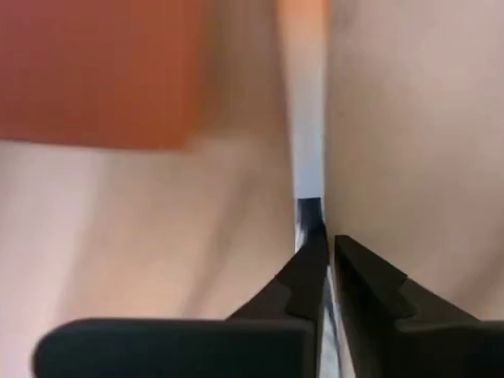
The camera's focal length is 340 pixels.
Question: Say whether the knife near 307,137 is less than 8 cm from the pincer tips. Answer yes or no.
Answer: yes

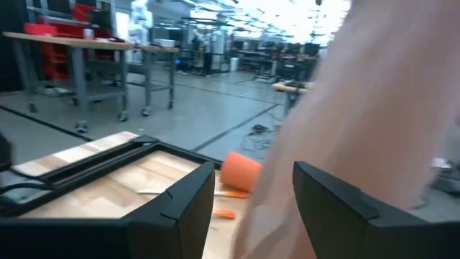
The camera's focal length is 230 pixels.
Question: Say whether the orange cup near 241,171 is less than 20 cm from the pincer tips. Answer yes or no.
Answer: no

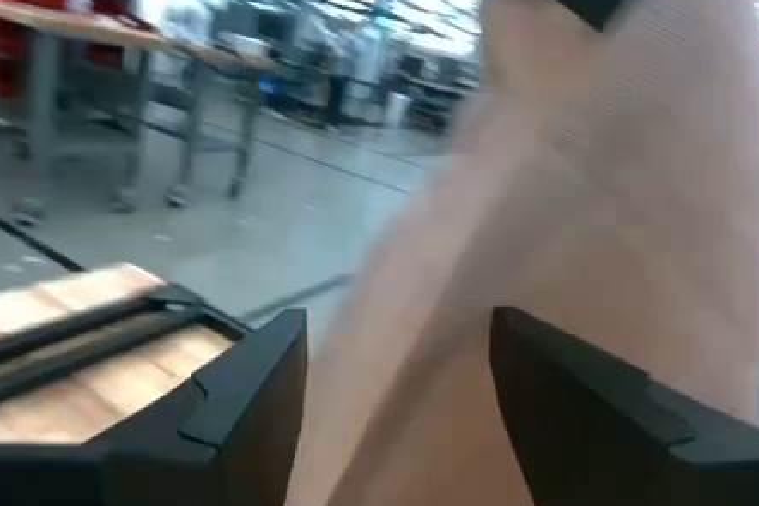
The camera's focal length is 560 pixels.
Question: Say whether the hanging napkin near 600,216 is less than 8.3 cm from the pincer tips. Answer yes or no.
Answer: yes

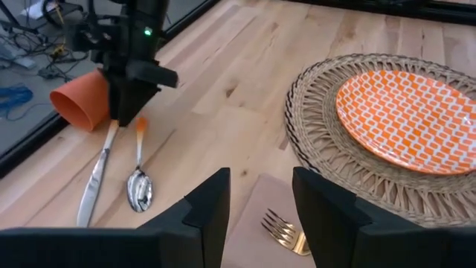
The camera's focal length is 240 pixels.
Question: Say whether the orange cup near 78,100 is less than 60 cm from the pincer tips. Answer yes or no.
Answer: yes

